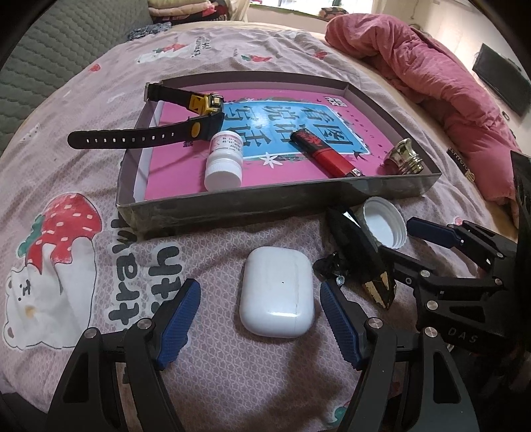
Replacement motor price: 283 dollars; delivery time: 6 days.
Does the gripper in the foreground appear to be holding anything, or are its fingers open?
Its fingers appear open.
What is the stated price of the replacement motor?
The replacement motor is priced at 283 dollars.
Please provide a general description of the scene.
Black robotic grippers reach over a bed covered with patterned fabric, where several small objects are lying. A shallow, dark-rimmed box with a pink and blue interior holds further items. Pink bedding is visible in the background.
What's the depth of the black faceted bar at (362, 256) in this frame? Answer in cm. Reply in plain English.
The black faceted bar at (362, 256) appears at a camera distance of 12.6 cm.
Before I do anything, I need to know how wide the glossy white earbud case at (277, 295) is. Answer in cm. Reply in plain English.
The estimated width of the glossy white earbud case at (277, 295) is 4.2 cm.
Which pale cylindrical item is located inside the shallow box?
A small white bottle
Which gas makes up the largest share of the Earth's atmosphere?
Nitrogen
